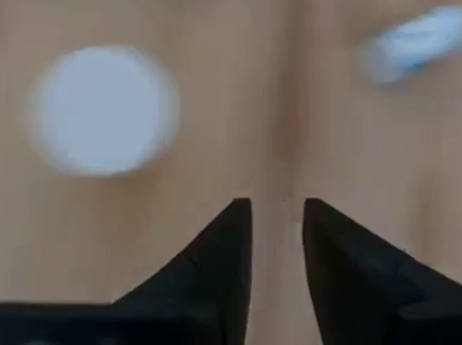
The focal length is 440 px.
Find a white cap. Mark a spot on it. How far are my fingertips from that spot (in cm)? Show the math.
Where the fingertips would meet: pixel (284, 223), depth ≈ 11.0 cm
White cap: pixel (432, 35), depth ≈ 35.1 cm
Forward = object depth − fingertip depth = 35.1 − 11.0 = 24.1 cm
Right of the fingertips ≈ 14.2 cm
Down from the fingertips ≈ -10.8 cm
Distance = √(forward² + right² + down²) = √(24.1² + 14.2² + (-10.8)²) = 30.0 cm
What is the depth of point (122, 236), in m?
0.337
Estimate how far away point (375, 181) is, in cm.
38.1
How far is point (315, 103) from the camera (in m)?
0.381
